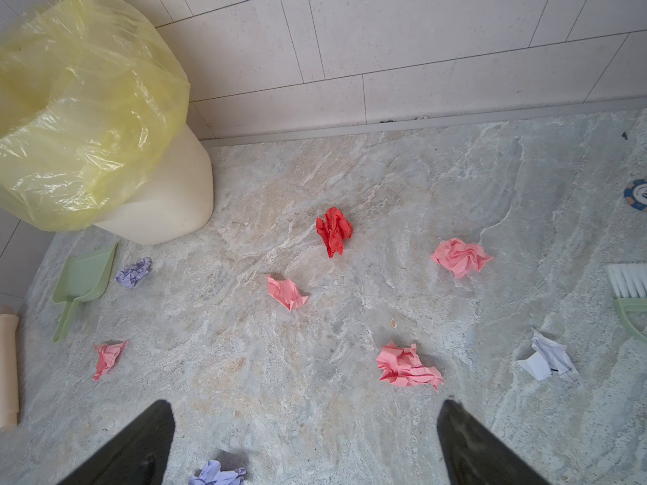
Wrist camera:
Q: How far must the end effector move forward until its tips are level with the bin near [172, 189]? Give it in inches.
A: The bin near [172, 189]: 14.8 in.
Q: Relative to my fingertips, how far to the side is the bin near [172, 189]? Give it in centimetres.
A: I'd say 19.6 cm left.
